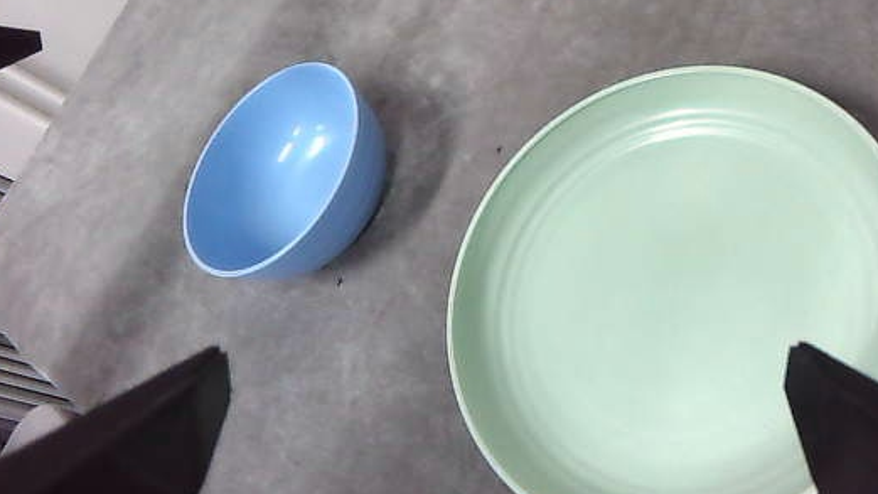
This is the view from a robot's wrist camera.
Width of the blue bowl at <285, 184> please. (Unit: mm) 131
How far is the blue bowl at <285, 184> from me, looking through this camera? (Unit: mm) 494
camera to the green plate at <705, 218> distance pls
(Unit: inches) 13.1
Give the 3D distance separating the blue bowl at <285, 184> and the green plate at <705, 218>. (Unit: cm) 28.2
